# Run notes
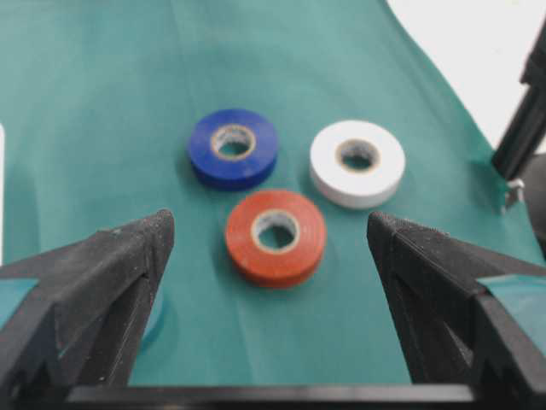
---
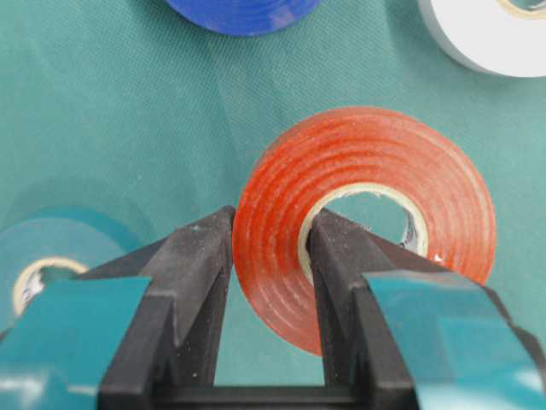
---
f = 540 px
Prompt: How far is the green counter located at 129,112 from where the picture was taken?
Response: That's 225 millimeters.

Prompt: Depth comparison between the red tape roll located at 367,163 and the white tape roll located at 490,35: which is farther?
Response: The white tape roll is farther.

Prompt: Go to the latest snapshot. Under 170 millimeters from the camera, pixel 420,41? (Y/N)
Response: N

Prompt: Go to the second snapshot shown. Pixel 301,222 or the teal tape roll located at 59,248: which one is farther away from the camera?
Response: The teal tape roll located at 59,248, by depth.

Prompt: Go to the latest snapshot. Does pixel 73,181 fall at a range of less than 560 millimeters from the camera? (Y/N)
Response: Y

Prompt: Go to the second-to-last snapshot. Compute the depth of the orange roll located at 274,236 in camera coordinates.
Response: It's roughly 422 millimeters from the lens.

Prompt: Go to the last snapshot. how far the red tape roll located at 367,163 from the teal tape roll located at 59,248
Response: 142 millimeters or so.

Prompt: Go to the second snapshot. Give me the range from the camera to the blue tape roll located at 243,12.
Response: Roughly 199 millimeters.

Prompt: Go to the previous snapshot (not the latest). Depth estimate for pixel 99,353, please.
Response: 127 millimeters or so.

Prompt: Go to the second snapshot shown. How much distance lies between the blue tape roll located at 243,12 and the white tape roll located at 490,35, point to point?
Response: About 92 millimeters.

